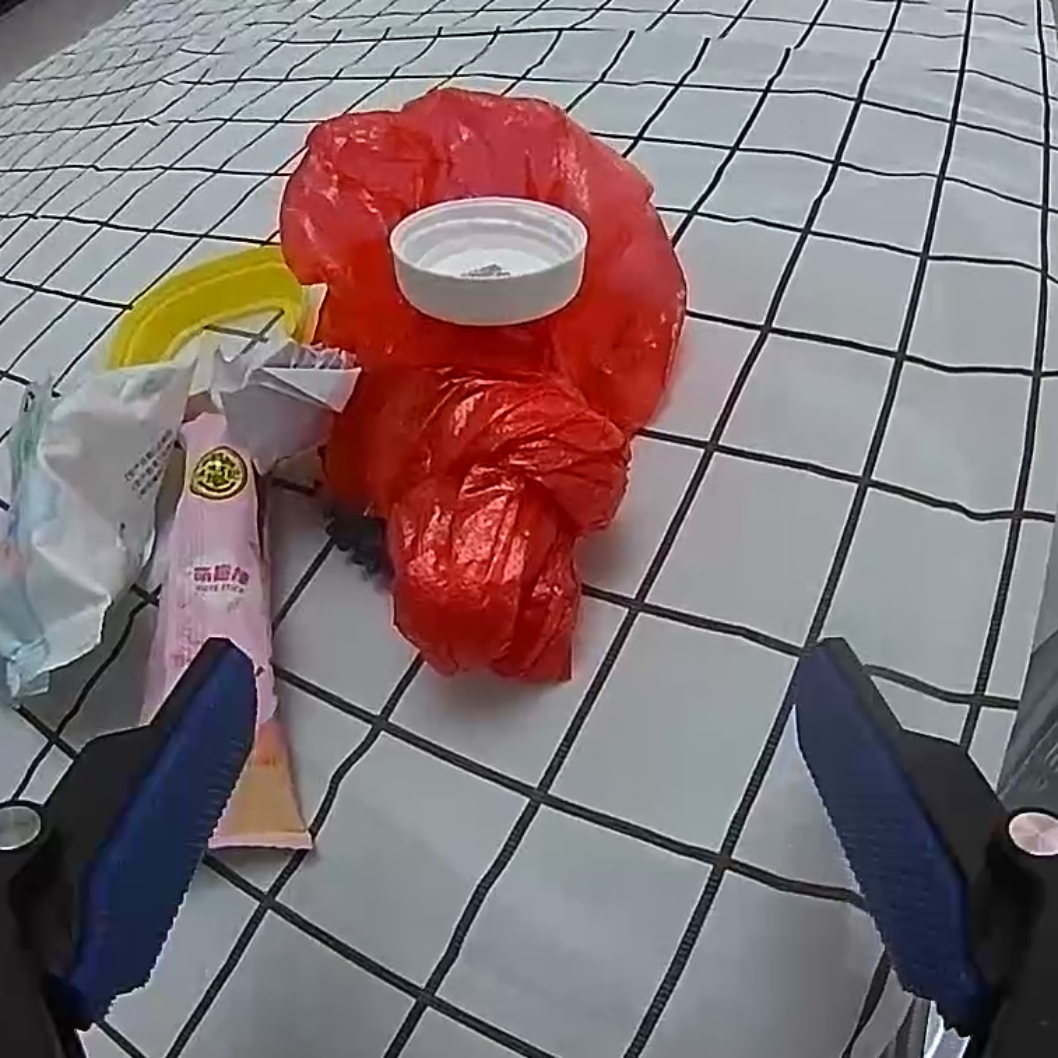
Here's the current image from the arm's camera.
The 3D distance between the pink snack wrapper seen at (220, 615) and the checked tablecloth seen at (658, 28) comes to 34.9 centimeters.
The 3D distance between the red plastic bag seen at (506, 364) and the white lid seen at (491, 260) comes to 2.2 centimeters.
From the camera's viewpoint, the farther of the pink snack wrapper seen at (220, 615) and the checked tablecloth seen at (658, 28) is the checked tablecloth.
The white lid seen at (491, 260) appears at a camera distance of 16.4 centimeters.
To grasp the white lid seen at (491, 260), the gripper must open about 3.7 centimeters.
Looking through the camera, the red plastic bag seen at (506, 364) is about 17.4 centimeters away.
